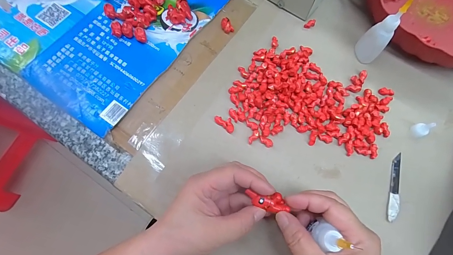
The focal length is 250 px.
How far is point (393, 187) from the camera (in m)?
0.280
